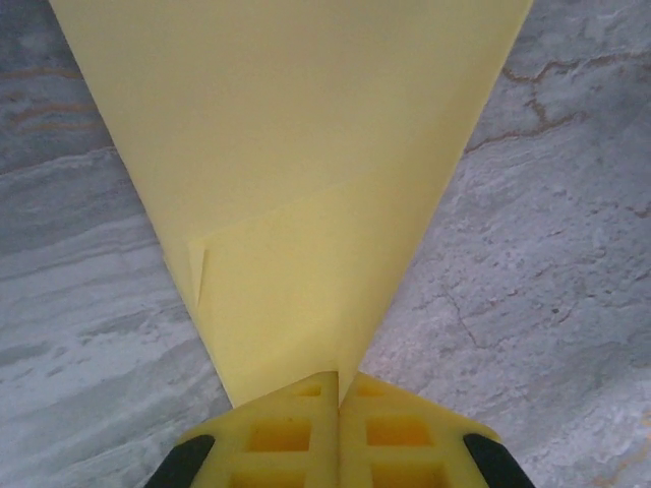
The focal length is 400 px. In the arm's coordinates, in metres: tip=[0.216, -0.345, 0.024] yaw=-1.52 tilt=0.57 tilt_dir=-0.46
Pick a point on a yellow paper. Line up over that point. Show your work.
Yellow paper: at (306, 153)
Where the gripper would land: (326, 384)
Gap right in the image ~ -0.006 m
Gap up in the image ~ 0.057 m
Image right, in the arm's axes = (cos(yaw), sin(yaw)) = (cos(-1.52), sin(-1.52)) = (0.051, -0.999)
Image up, in the arm's axes = (-sin(yaw), cos(yaw)) = (0.999, 0.051)
Move = gap right * image right + gap up * image up = -0.006 * (0.051, -0.999) + 0.057 * (0.999, 0.051) = (0.057, 0.009) m
New position = tip + move = (0.216, -0.345) + (0.057, 0.009) = (0.273, -0.336) m
Length of the move = sqrt(0.057**2 + 0.009**2) = 0.058 m
Lined up already (within 0.02 m)? 0.058 >= 0.02, so no
